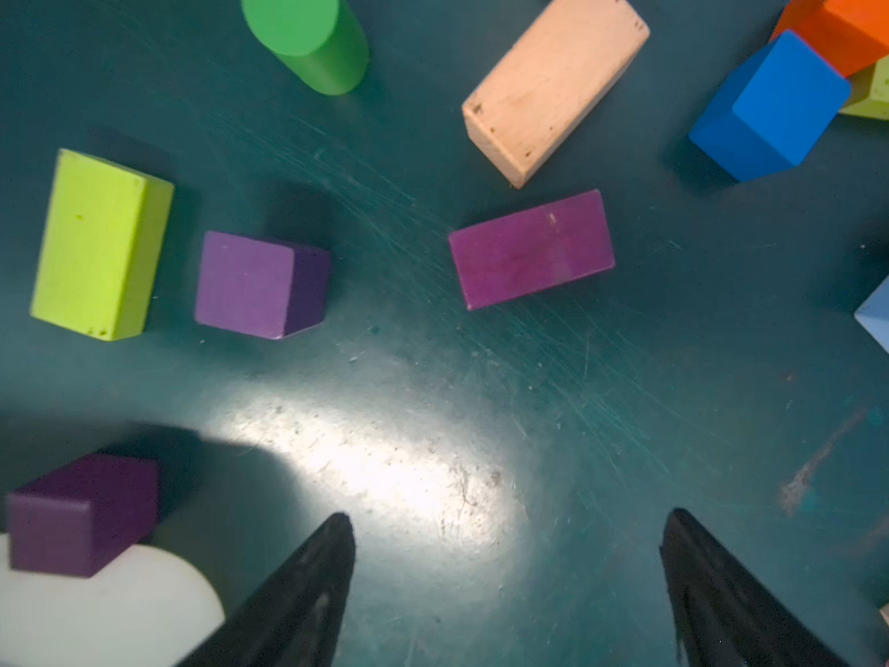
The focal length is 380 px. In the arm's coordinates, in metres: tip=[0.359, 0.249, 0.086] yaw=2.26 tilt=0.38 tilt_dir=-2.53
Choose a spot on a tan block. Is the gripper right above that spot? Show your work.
Tan block: pixel (550, 88)
Going straight down, the gripper lands at: (495, 434)
Offset right in the image ≈ 0.016 m
Offset up in the image ≈ 0.119 m
Image right, in the arm's axes = (cos(yaw), sin(yaw)) = (cos(2.26), sin(2.26)) = (-0.636, 0.772)
Image up, in the arm's axes = (-sin(yaw), cos(yaw)) = (-0.772, -0.636)
Move = offset right × image right + offset up × image up = 0.016 × (-0.636, 0.772) + 0.119 × (-0.772, -0.636) = (-0.102, -0.063) m
Goal = tip + move = (0.359, 0.249) + (-0.102, -0.063) = (0.257, 0.186) m
Length of the move = √((-0.102)² + (-0.063)²) = 0.120 m
Lined up (within 0.02 m)? 0.120 ≥ 0.02, so no
